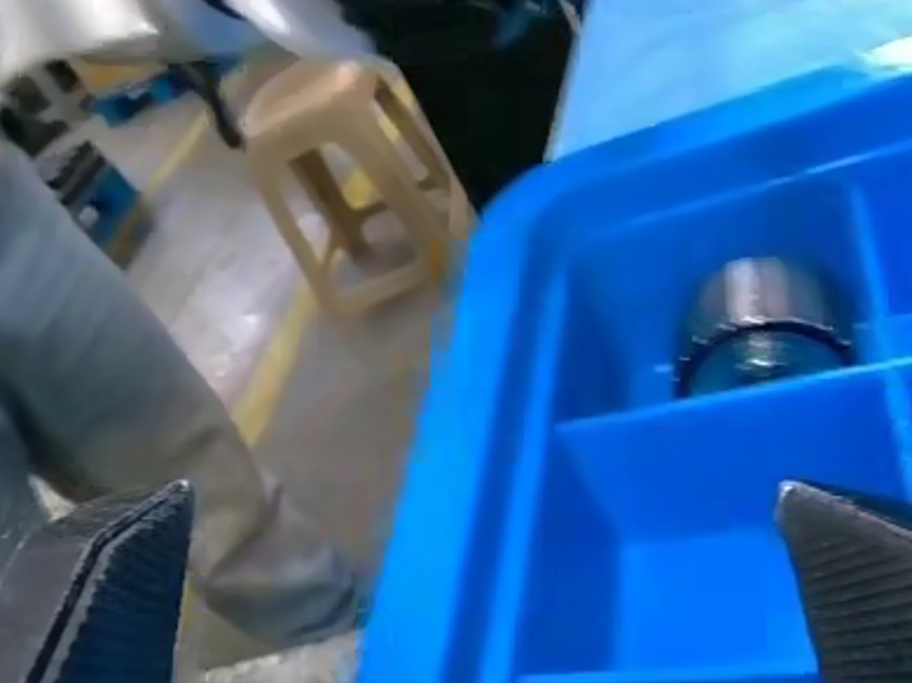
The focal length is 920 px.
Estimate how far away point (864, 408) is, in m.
0.14
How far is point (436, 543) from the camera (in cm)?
13.6
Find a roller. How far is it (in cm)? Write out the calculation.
Pixel: (765, 321)
Opposite edges: (687, 334), (829, 306)
Size in pixels = sqrt((829 - 687)^2 + (334 - 306)^2) = 145 px
Real size ≈ 2.4 cm
Distance from the camera = focal length * real size / size in pixels = 920 * 2.4 / 145 = 15.2 cm
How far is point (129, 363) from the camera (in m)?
0.77
